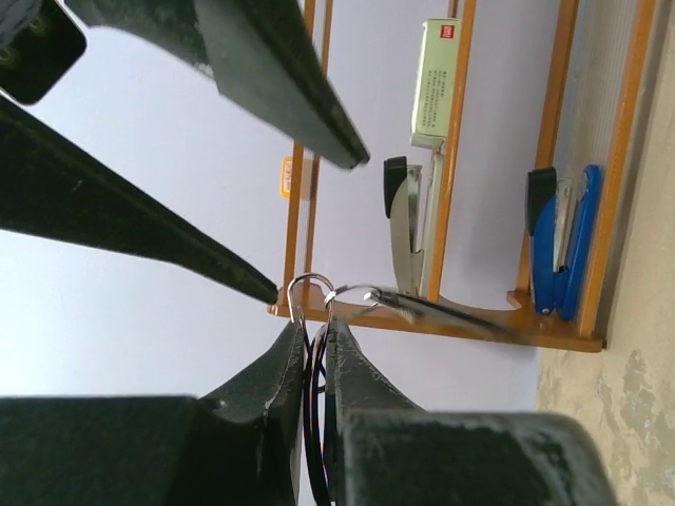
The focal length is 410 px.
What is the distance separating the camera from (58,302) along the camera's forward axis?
1.994 ft

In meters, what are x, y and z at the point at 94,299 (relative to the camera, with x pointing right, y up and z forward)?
(-0.368, -0.064, 0.602)

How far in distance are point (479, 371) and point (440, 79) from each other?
375 mm

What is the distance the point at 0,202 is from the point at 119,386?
0.64m

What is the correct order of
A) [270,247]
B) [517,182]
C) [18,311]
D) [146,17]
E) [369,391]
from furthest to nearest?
[18,311] → [270,247] → [517,182] → [146,17] → [369,391]

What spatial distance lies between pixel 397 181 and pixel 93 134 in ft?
1.49

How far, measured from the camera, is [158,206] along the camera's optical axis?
0.280 feet

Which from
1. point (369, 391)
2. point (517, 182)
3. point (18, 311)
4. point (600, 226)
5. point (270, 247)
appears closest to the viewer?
point (369, 391)

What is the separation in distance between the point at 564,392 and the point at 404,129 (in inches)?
14.40

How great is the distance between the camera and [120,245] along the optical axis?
0.08m

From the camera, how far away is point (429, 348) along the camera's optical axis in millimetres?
560

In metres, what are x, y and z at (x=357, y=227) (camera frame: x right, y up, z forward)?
(0.019, 0.040, 0.561)

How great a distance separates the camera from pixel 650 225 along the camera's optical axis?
0.32m

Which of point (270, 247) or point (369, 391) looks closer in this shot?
point (369, 391)

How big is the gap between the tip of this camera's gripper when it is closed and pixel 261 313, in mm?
448

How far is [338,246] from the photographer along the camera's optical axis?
0.57 meters

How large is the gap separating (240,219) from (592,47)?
46.7 centimetres

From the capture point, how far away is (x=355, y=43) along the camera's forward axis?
546mm

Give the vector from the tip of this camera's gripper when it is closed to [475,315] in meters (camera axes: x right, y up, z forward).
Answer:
(0.137, -0.033, 0.250)

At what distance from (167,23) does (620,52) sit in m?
0.43

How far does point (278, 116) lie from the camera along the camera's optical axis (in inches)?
4.52

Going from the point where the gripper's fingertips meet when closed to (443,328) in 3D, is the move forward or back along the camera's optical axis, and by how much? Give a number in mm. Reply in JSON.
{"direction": "forward", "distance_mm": 216}

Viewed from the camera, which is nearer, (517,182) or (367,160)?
(367,160)

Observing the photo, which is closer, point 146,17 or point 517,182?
point 146,17

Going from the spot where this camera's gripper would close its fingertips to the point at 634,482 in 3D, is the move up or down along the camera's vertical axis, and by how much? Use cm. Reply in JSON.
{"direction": "down", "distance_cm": 14.4}

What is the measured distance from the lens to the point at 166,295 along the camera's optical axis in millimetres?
592

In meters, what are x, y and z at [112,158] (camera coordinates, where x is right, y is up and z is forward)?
(-0.334, 0.142, 0.589)
